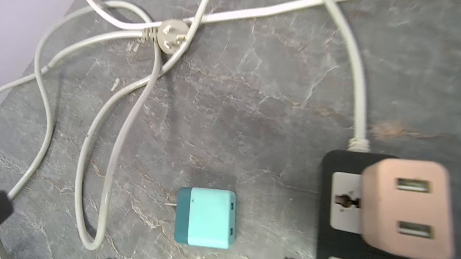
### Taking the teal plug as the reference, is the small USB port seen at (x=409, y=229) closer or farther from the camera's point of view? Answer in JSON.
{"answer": "closer"}

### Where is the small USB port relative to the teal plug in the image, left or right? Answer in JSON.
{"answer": "right"}

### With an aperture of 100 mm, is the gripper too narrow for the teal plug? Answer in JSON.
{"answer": false}

